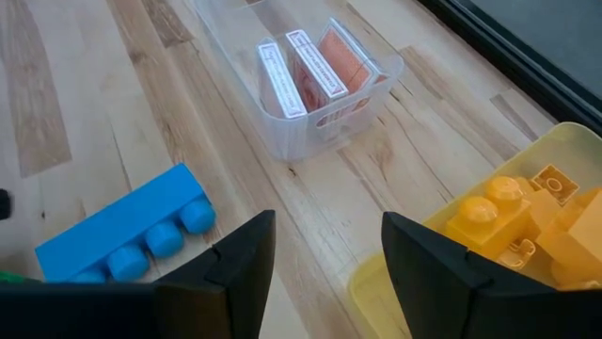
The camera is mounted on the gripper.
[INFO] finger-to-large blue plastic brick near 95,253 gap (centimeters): 22
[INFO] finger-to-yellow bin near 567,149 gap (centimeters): 29
